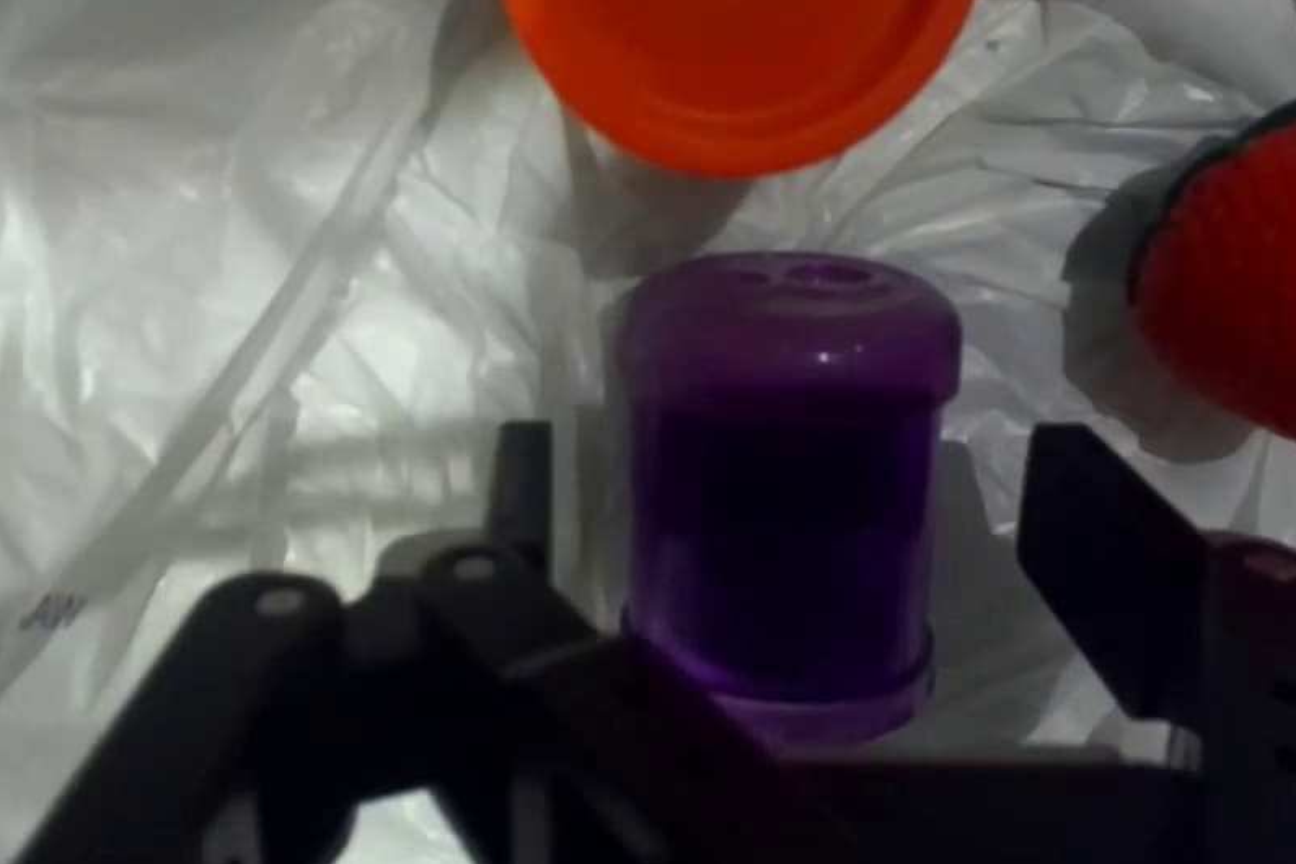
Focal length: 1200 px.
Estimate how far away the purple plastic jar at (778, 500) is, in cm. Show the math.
Actual size ≈ 3.8 cm
Opposite edges: (625, 484), (930, 516)
Apparent size = √((930 - 625)² + (516 - 484)²) = 307 px
Distance from the camera = focal length · actual size / apparent size = 1200 · 3.8 / 307 = 14.9 cm
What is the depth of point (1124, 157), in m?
0.176
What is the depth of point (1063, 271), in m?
0.180
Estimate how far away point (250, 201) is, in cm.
16.7
